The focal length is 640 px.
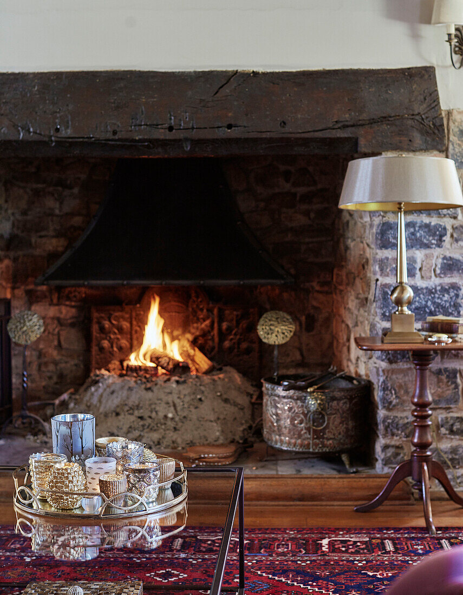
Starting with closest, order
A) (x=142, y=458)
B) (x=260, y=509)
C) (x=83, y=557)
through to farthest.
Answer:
(x=83, y=557), (x=142, y=458), (x=260, y=509)

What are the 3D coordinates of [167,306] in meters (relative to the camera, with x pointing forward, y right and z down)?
(4.20, -0.42, 0.06)

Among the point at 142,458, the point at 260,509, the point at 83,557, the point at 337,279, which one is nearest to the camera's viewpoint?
the point at 83,557

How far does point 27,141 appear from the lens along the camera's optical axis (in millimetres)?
3031

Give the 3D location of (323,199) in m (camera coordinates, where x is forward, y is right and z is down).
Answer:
(4.16, 0.60, -0.64)

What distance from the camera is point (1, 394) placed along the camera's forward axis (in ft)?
13.8

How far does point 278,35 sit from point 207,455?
7.03ft

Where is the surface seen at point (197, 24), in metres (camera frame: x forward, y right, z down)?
(2.98, -0.16, -1.27)

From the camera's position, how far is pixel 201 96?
2977 mm

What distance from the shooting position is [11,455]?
361 cm

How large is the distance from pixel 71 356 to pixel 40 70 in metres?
2.00

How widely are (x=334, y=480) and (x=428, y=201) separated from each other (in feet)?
4.56

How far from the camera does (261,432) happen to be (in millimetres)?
3898

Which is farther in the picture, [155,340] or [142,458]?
[155,340]

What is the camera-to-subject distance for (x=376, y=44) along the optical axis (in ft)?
9.80

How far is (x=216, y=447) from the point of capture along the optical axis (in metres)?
3.55

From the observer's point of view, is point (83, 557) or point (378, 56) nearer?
point (83, 557)

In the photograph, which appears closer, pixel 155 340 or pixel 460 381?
pixel 460 381

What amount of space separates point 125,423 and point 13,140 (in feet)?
5.55

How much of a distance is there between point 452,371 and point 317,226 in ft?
4.89

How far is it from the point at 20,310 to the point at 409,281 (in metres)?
2.62

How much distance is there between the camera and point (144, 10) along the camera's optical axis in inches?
117

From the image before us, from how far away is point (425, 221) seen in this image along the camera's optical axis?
3021 millimetres
